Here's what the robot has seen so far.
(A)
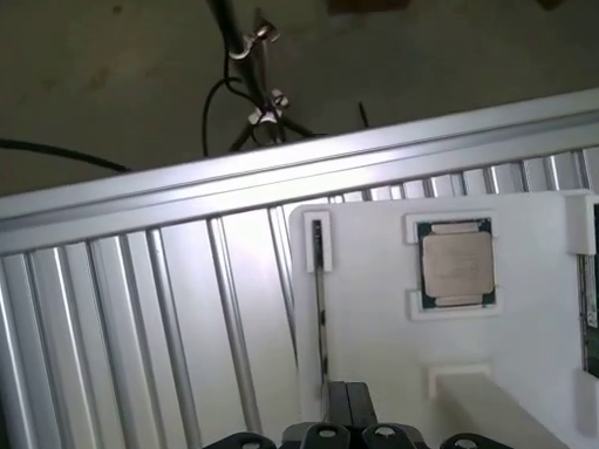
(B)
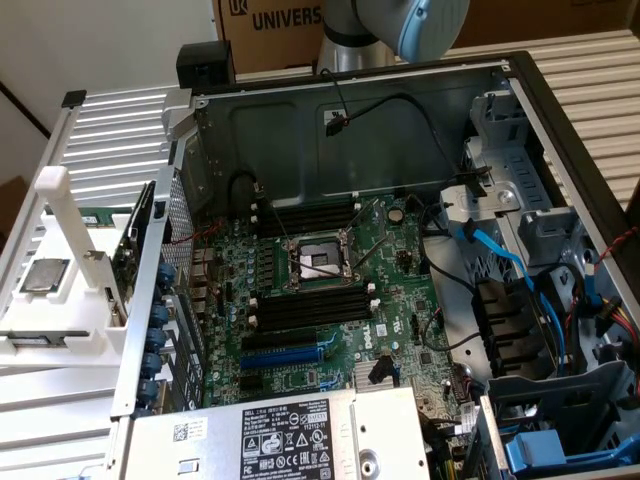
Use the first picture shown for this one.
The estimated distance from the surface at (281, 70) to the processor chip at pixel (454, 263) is 979 mm.
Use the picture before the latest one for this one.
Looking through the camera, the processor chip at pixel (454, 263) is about 274 mm away.
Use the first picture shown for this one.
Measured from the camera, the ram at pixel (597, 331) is 271 mm away.
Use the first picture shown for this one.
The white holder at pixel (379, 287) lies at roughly 287 mm from the camera.
